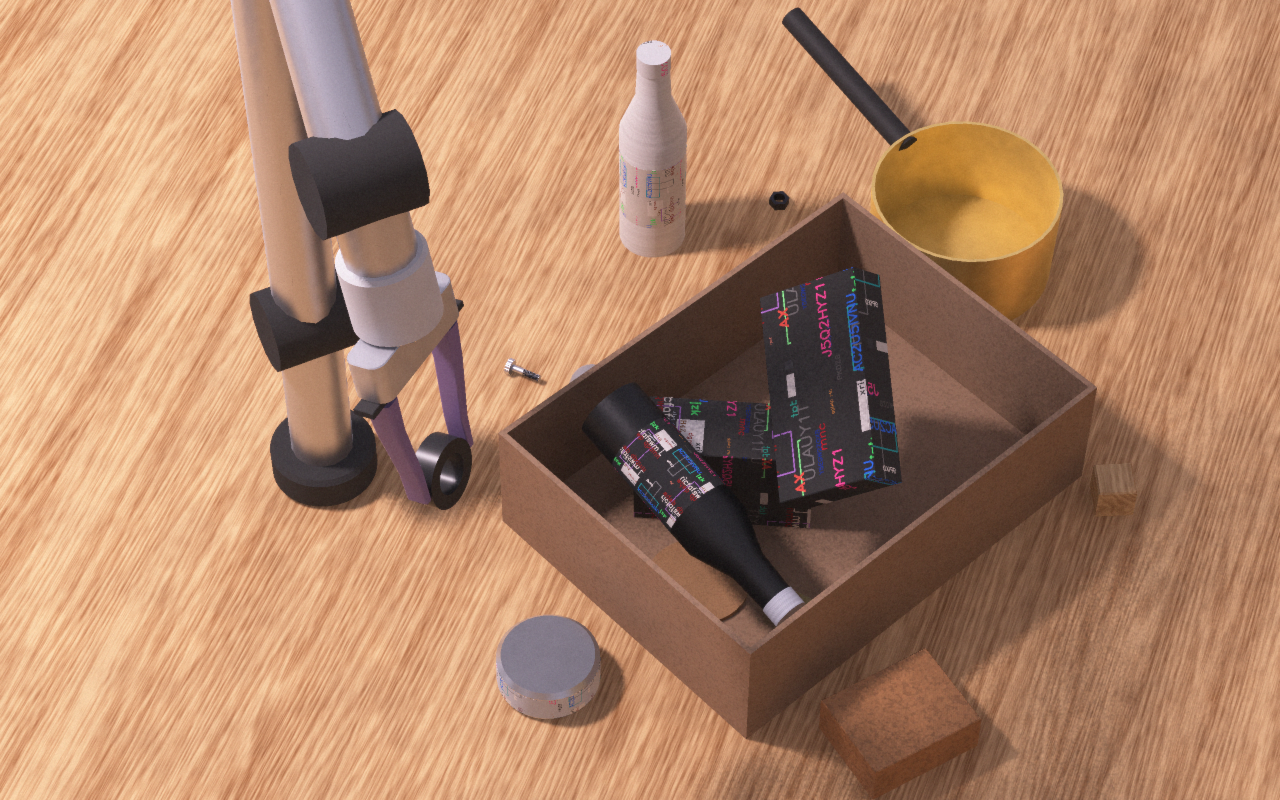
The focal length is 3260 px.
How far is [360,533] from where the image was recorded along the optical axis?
2768mm

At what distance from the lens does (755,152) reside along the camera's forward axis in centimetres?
305.0

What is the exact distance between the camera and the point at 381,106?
3.087m

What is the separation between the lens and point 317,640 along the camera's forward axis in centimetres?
269.8

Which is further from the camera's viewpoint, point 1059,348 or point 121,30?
point 121,30

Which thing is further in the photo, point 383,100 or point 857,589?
point 383,100

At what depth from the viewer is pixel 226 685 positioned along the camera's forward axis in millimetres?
2670

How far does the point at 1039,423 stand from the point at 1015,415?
3.0 centimetres

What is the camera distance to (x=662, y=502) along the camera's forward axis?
263.7 centimetres

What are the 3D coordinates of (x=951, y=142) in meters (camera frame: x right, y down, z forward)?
(0.283, -0.234, 2.960)

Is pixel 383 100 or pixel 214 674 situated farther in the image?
pixel 383 100

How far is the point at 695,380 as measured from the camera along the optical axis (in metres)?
2.860

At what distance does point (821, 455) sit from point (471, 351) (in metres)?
0.398

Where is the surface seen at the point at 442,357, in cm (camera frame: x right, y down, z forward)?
(-14.3, -3.1, 235.4)

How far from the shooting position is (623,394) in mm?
2661

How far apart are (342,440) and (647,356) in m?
0.268

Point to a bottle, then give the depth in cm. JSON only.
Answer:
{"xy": [686, 495], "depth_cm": 262.8}

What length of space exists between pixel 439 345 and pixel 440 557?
1.452 ft
